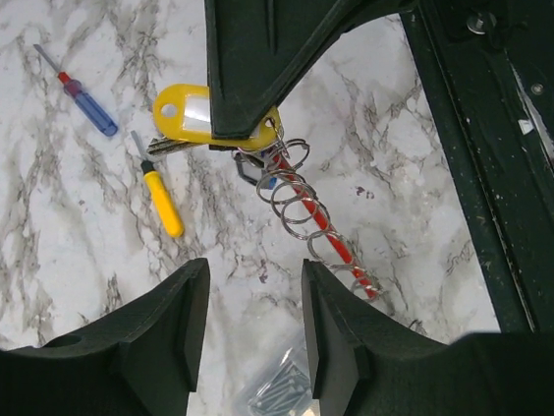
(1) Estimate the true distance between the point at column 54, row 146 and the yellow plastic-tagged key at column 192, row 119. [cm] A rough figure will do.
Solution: Somewhere around 44 centimetres.
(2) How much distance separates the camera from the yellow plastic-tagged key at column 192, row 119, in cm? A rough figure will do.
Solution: Estimated at 14 centimetres.
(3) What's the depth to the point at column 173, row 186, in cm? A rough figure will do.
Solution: The depth is 45 centimetres.
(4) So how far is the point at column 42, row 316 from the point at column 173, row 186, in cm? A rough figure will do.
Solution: Best guess: 21 centimetres.
